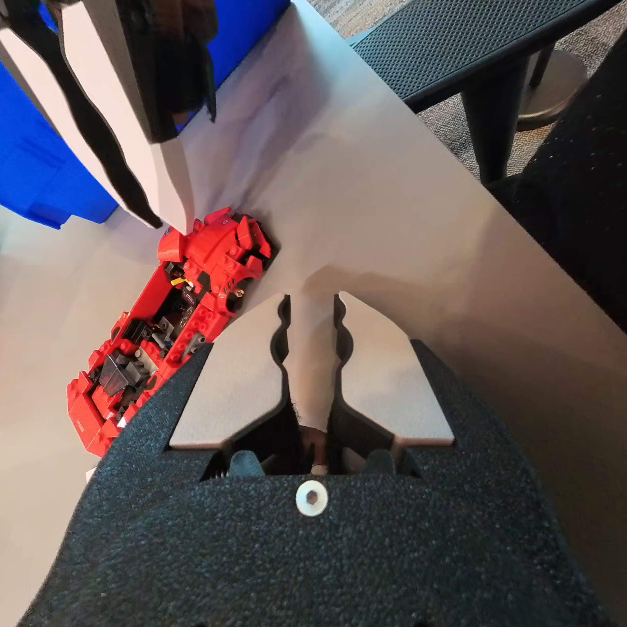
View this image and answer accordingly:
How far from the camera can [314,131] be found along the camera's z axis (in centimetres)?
18.2

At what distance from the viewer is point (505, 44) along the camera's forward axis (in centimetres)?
18.0

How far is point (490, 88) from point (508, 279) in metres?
0.224

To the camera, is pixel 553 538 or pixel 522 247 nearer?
pixel 553 538

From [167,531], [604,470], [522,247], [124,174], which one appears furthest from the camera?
[124,174]

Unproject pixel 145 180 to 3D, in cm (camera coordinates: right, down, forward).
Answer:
(-8.3, -6.6, 13.1)

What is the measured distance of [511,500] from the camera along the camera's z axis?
0.172 ft

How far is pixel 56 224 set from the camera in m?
0.240

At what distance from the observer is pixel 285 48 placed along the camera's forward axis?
0.212 meters

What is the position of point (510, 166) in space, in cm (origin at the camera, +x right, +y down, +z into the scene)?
(57.4, -42.8, 77.5)

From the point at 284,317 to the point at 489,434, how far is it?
0.081 metres

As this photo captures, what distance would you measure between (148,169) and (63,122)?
5.2 cm

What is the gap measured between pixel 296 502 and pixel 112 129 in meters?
0.160

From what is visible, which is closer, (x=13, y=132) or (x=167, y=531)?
(x=167, y=531)

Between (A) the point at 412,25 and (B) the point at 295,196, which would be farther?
(A) the point at 412,25

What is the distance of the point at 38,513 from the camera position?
0.215 m

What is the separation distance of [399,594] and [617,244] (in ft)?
0.463

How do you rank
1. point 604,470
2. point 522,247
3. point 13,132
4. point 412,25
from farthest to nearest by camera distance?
1. point 412,25
2. point 13,132
3. point 522,247
4. point 604,470

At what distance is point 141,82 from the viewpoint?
9.9 cm

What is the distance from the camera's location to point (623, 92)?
10.7cm

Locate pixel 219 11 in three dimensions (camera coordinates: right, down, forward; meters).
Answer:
(-0.069, -0.223, 0.197)

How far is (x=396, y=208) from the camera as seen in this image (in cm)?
14.8
